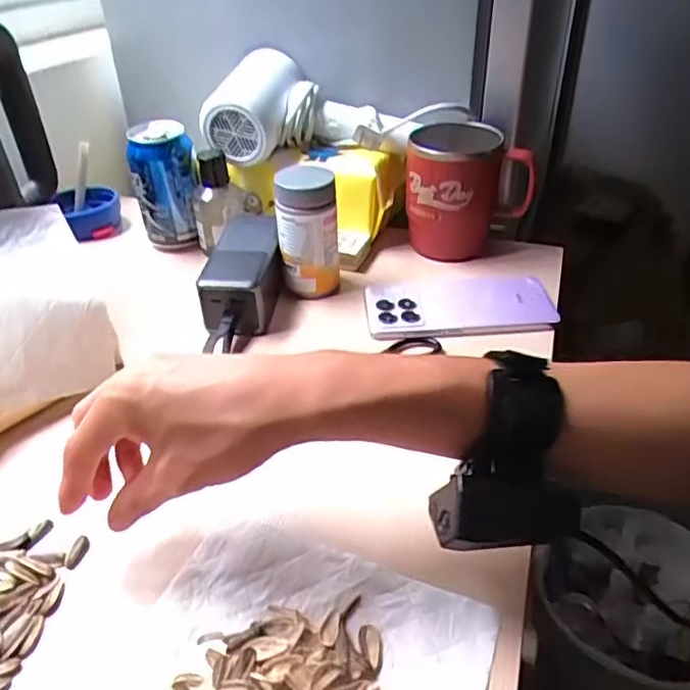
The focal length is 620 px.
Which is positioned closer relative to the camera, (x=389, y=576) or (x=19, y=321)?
(x=389, y=576)

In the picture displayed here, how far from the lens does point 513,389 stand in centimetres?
29.8

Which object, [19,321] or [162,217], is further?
[162,217]

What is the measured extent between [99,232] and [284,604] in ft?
1.632

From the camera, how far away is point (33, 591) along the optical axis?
329 mm

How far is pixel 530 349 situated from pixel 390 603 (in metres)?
0.274

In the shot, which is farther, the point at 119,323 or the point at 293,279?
the point at 119,323

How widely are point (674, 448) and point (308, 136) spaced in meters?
0.464

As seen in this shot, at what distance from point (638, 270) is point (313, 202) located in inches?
43.55

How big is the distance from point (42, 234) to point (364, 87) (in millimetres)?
423

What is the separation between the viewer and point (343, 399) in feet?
0.926

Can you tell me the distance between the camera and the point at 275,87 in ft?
1.898

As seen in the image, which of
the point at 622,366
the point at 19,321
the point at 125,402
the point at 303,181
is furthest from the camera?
the point at 303,181

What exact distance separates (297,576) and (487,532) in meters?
0.112

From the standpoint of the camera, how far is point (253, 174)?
24.26 inches

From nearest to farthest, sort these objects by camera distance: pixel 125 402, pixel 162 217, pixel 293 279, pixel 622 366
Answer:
pixel 125 402, pixel 622 366, pixel 293 279, pixel 162 217

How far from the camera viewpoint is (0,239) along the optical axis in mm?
465

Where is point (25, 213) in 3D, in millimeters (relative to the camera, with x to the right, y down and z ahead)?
(-247, -101, 482)

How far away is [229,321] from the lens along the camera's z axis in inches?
19.62

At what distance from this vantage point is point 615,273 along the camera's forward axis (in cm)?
136.5

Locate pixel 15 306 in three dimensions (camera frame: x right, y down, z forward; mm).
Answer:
(-224, -26, 424)

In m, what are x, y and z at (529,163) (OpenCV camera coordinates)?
(0.168, -0.165, 0.570)

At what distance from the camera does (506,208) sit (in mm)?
616
